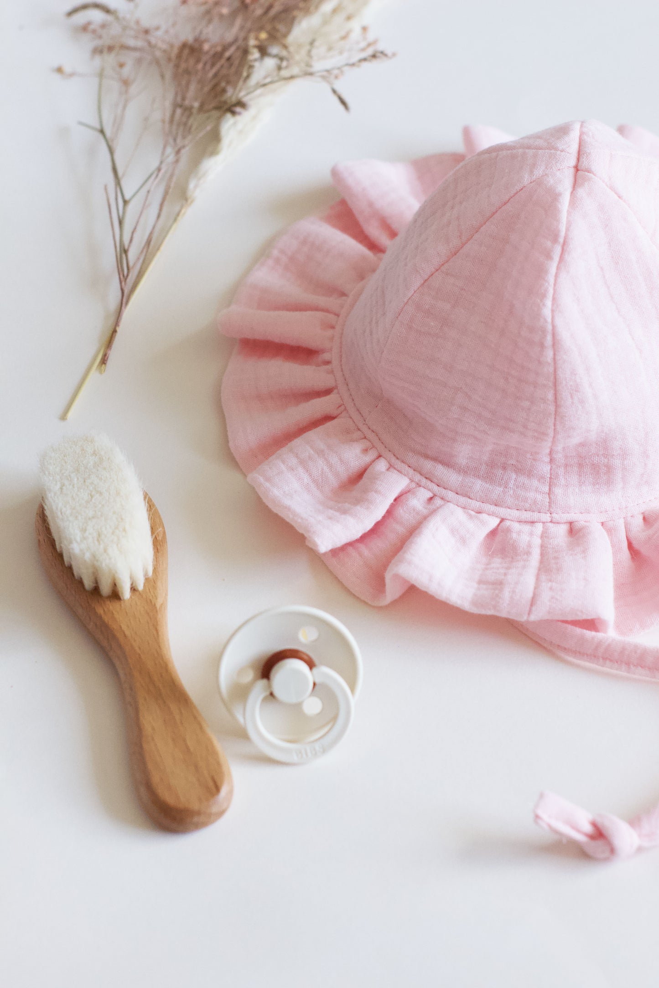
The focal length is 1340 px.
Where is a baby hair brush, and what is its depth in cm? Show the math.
Position in the image: (128, 625)
Edges: (69, 438), (197, 826)
Size in pixels = sqrt((197 - 69)**2 + (826 - 438)**2) = 409 px
Real size ~ 12.8 cm
Distance = focal length * real size / size in pixels = 1340 * 12.8 / 409 = 41.9 cm
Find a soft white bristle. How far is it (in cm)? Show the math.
Position in the image: (98, 513)
Edges: (70, 438), (126, 598)
Size in pixels = sqrt((126 - 70)**2 + (598 - 438)**2) = 170 px
Real size ~ 5.3 cm
Distance = focal length * real size / size in pixels = 1340 * 5.3 / 170 = 41.8 cm
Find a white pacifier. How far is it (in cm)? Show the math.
Position in the image: (292, 682)
Edges: (282, 609), (301, 763)
Size in pixels = sqrt((301 - 282)**2 + (763 - 609)**2) = 155 px
Real size ~ 4.7 cm
Distance = focal length * real size / size in pixels = 1340 * 4.7 / 155 = 40.6 cm
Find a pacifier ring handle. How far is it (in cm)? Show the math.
Position in the image: (303, 747)
Edges: (253, 741), (348, 686)
Size in pixels = sqrt((348 - 253)**2 + (741 - 686)**2) = 110 px
Real size ~ 3.3 cm
Distance = focal length * real size / size in pixels = 1340 * 3.3 / 110 = 40.2 cm
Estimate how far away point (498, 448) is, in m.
0.44
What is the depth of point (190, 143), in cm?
55.2
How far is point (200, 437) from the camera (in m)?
0.48
